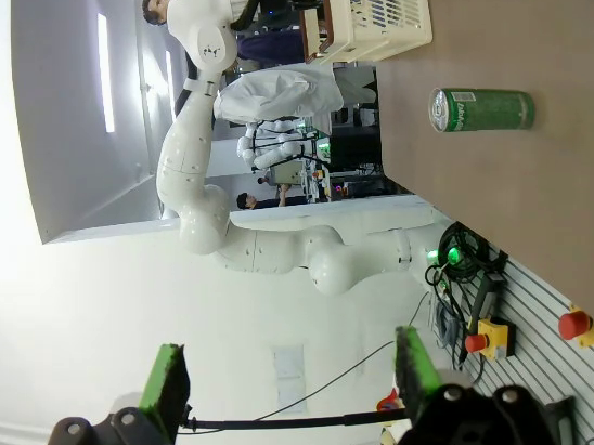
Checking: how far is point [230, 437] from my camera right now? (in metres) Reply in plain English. Relative to the camera, point [230, 437] sits at a depth of 2.39 m.
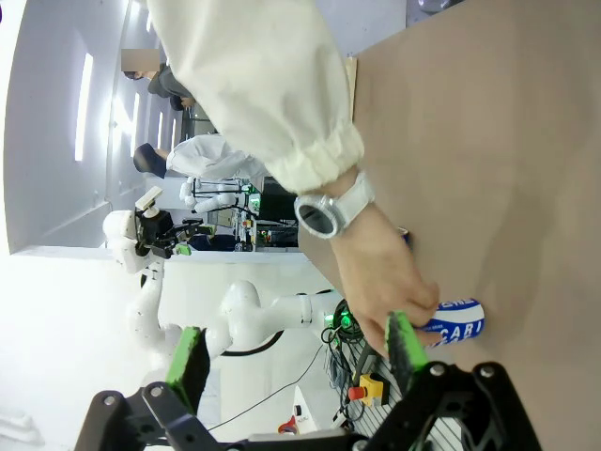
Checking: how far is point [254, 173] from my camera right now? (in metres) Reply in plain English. Relative to the camera, point [254, 173] sits at a depth of 2.06 m.
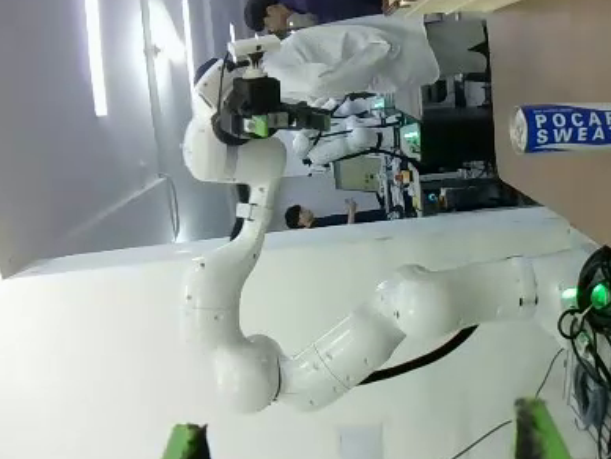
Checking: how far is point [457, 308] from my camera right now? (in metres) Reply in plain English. Relative to the camera, point [457, 308] sits at a depth of 0.93 m.
